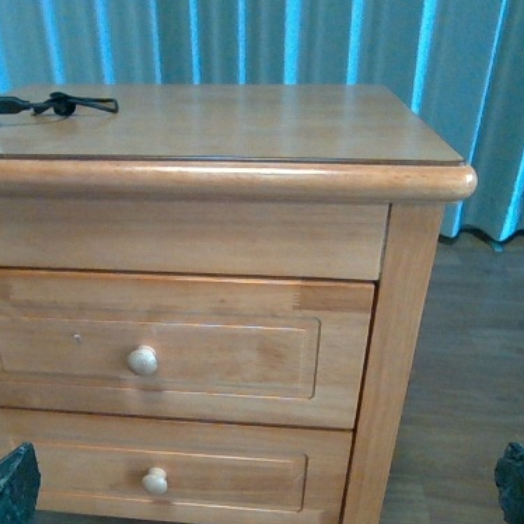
> What's the distance from my viewpoint to the drawer at [244, 352] in meters? Reply in plain English.
Looking through the camera, the drawer at [244, 352] is about 0.471 metres away.
